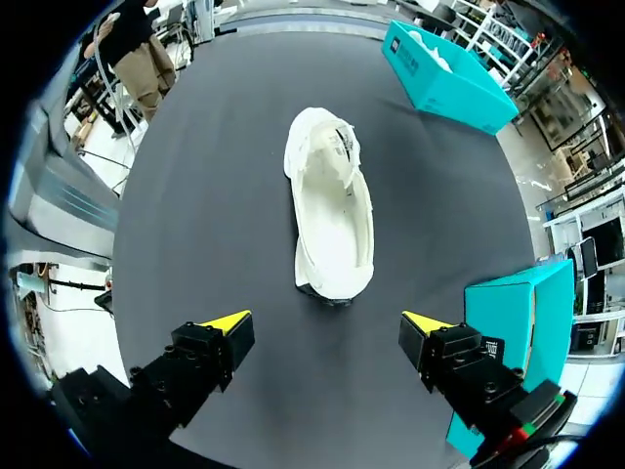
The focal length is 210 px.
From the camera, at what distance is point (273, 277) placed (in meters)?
0.27

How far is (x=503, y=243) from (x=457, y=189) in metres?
0.17

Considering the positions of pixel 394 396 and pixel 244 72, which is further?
pixel 244 72

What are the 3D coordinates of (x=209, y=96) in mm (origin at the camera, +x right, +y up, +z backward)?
(-277, 337, -332)

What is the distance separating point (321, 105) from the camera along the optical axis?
0.34 meters

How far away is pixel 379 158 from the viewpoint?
0.33 meters

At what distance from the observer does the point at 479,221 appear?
32.5 centimetres

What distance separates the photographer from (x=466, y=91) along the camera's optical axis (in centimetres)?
28.2

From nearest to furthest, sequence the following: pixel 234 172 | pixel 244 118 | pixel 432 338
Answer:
pixel 432 338 < pixel 234 172 < pixel 244 118

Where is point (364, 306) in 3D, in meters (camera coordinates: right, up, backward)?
(0.051, -0.091, -0.269)

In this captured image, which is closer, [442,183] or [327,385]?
[327,385]

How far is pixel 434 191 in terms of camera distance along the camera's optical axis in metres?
0.32

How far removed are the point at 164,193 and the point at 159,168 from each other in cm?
6.9

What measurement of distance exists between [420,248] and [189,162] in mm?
421

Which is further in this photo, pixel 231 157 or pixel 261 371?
pixel 231 157

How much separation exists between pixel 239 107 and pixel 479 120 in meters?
0.58

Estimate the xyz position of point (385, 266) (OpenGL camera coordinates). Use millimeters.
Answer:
(82, -37, -285)

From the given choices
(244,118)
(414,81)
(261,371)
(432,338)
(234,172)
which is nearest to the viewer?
(432,338)

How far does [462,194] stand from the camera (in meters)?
0.33

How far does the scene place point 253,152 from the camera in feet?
1.00

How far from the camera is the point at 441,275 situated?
29.2cm

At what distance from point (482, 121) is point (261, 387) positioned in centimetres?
75.2

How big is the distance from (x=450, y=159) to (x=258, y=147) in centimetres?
37.6
